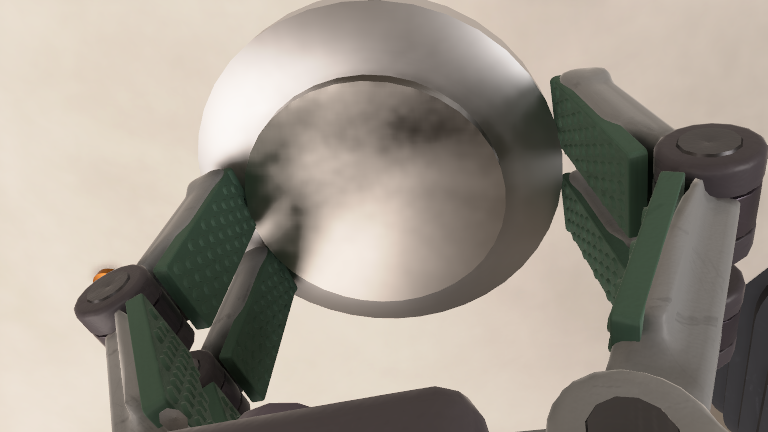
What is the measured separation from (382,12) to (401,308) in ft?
0.328

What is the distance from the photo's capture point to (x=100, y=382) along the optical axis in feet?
2.086

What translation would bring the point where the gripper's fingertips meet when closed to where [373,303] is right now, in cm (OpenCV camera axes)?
(-1.0, 3.2, 3.1)

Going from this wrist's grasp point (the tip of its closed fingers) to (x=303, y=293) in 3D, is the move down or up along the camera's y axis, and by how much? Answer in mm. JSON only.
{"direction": "down", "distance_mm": 29}

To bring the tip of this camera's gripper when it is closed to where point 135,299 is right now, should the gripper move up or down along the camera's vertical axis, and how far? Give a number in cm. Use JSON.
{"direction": "down", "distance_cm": 1.8}

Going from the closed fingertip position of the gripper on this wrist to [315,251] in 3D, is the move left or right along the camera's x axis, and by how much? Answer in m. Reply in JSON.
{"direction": "left", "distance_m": 0.028}

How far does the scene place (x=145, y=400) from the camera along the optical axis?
0.228 ft

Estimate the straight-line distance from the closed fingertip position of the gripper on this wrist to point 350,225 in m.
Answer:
0.017

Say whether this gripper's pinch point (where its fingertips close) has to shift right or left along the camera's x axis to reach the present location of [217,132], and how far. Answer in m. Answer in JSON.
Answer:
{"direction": "left", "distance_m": 0.054}

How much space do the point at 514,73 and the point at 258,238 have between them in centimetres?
9.3

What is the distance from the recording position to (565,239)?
0.472 meters

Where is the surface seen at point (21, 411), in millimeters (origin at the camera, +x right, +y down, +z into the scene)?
(-532, 287, 682)

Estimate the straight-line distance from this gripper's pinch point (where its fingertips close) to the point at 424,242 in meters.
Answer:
0.012

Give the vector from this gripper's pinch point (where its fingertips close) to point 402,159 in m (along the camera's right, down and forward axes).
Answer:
(-0.001, -0.015, -0.010)

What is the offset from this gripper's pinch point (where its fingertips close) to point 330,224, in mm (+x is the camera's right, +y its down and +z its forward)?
(-22, 3, 5)

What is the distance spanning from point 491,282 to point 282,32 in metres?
0.102

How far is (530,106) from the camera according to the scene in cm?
12.2

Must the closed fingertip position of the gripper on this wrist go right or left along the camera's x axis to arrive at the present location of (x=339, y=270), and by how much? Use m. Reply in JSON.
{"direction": "left", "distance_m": 0.021}

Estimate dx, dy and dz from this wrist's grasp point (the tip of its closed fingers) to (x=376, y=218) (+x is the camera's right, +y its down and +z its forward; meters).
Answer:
(-0.008, 0.002, 0.002)

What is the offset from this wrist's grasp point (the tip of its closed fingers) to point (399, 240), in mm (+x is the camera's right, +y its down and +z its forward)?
(-1, 8, 6)
